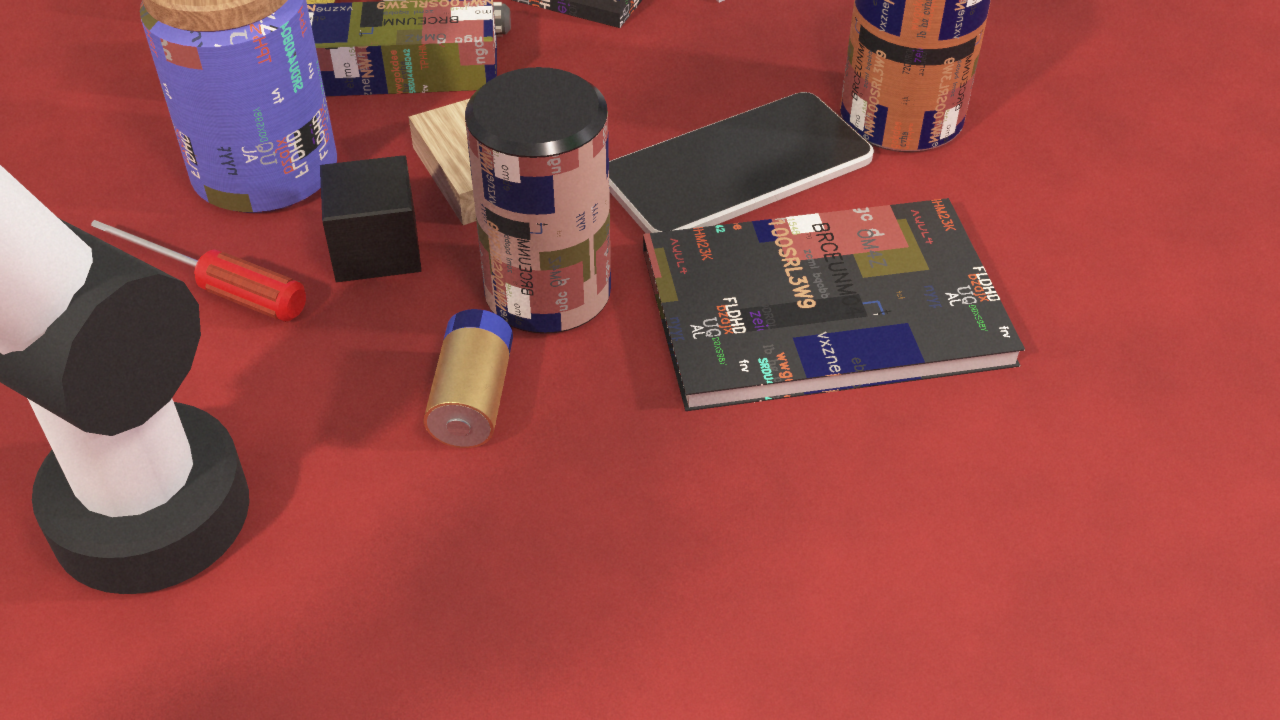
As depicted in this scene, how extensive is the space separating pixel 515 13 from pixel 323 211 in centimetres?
26.5

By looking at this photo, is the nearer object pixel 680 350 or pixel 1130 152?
pixel 680 350

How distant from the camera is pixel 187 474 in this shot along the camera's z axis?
59.8cm

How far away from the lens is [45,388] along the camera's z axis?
501 mm

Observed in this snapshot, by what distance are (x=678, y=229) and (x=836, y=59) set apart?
0.198 metres

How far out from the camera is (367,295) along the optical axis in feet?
2.378

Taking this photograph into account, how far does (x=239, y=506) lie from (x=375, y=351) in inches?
4.66

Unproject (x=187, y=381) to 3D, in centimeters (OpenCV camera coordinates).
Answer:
(-22.4, 1.1, 68.3)

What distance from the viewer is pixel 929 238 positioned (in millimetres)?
737

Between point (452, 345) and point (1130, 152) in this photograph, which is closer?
point (452, 345)

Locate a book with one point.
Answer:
(825,303)

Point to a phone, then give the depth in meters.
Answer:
(736, 164), 0.786 meters

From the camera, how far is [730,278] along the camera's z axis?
716mm

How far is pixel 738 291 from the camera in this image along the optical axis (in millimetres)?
709

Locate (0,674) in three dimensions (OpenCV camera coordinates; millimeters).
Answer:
(-265, 130, 572)

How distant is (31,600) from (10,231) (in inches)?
8.14

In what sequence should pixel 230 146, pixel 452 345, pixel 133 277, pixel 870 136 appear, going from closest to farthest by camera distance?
pixel 133 277
pixel 452 345
pixel 230 146
pixel 870 136

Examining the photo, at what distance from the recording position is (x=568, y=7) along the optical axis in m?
0.898

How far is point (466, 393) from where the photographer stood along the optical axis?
63.5cm
